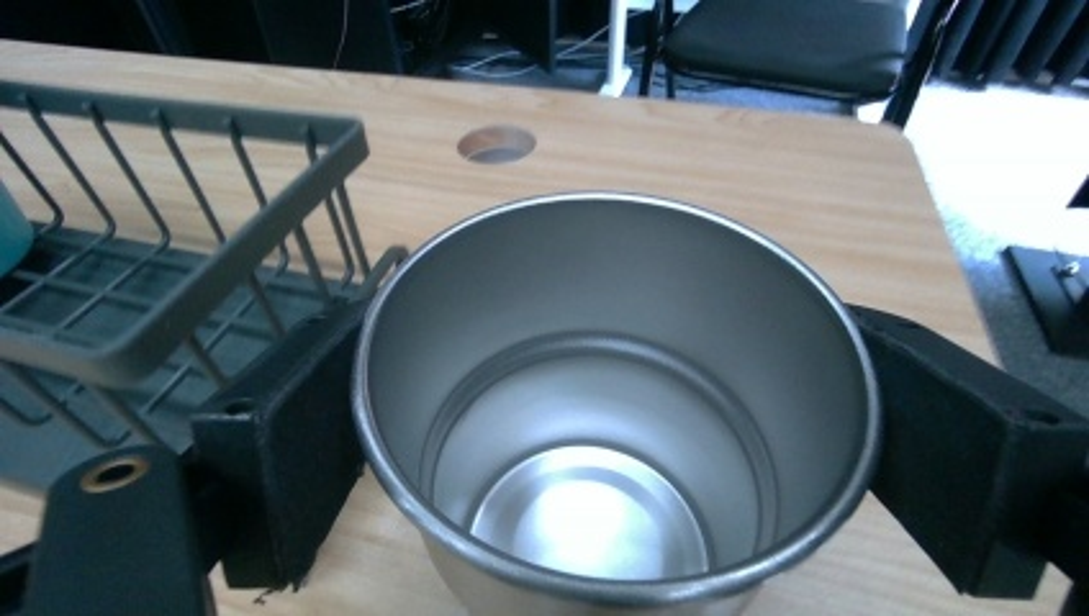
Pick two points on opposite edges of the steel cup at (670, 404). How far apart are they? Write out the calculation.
True span ≈ 7.2 cm
Opposite edges: (353, 404), (879, 404)
Span in the image = 879 − 353 = 526 px
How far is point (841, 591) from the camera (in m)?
0.16
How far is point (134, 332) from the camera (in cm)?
9.8
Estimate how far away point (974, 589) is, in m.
0.06
